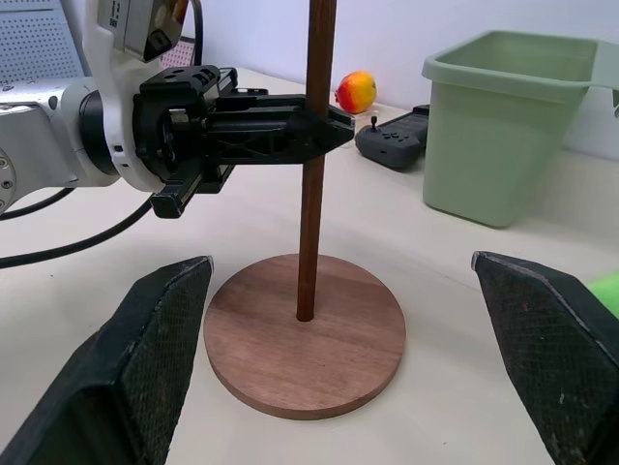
Find the depth of point <470, 199>.

That's 38.9 centimetres.

Please compare point <229, 448> and point <45, 287> and say which is nearer to the camera.

Point <229, 448> is closest.

From where the camera stands, is point <496, 202> or point <201, 399> closer?

Looks like point <201, 399>.

Along the viewing direction, how far away is point <408, 267>?

About 33.8 centimetres.

What's the range from the camera to point <529, 190>?

That's 36.4 centimetres.

Between point <201, 399> and point <470, 199>, what's the distance?

Around 31.2 centimetres, point to point.

